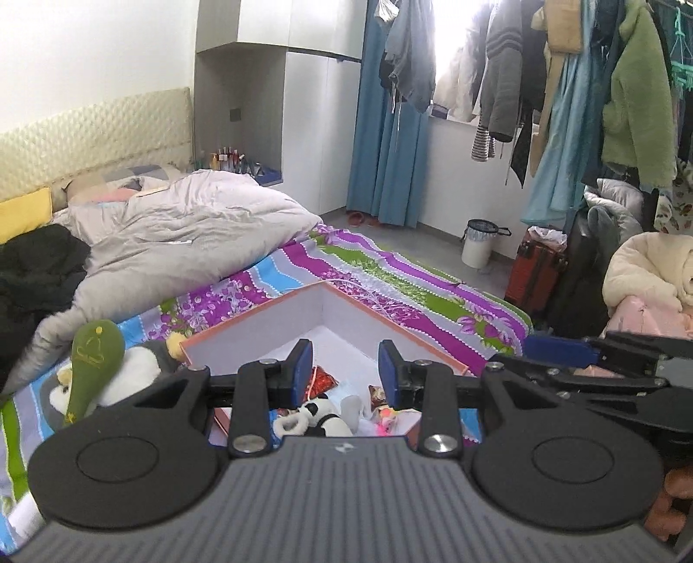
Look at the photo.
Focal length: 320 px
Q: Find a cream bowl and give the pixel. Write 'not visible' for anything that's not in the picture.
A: not visible
Q: Tell me the distance from the camera to pixel <136, 453>.
A: ~1.9 inches
Q: Estimate the camera's range to pixel <212, 370>.
A: ~20.8 inches
